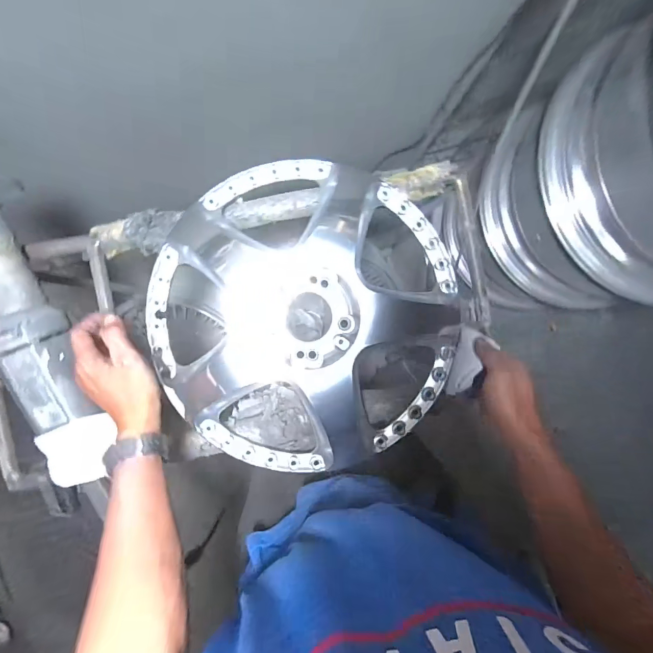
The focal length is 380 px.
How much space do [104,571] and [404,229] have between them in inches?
19.98

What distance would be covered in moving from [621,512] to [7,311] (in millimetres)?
1824

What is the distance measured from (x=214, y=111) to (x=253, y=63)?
0.114 metres

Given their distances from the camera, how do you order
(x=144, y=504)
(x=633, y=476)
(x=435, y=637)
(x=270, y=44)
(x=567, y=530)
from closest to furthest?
(x=435, y=637)
(x=567, y=530)
(x=144, y=504)
(x=270, y=44)
(x=633, y=476)

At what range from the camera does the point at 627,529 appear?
1323mm

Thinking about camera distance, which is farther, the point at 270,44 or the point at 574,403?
the point at 574,403

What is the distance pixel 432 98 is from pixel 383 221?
0.409 metres

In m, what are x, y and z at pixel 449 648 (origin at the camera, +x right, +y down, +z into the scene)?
(0.068, 0.179, 0.213)

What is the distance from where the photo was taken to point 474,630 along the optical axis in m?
0.218

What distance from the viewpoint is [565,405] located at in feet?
5.100

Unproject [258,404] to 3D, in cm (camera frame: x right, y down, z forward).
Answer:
(-10.1, 11.5, 56.4)

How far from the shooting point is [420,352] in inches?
21.97

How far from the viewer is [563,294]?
0.828m

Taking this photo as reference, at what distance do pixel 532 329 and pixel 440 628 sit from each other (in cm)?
114.5

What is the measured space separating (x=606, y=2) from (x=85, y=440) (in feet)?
3.750

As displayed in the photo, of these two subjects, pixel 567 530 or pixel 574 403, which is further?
pixel 574 403

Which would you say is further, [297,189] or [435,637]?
[297,189]

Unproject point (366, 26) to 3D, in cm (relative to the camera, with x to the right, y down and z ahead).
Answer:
(7.3, -54.3, 69.1)

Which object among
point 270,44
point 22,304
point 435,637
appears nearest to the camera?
point 435,637

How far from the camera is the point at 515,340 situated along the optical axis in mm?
1205

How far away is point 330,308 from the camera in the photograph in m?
0.589

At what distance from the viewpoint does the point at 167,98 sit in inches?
26.66

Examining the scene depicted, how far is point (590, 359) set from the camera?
4.485 ft
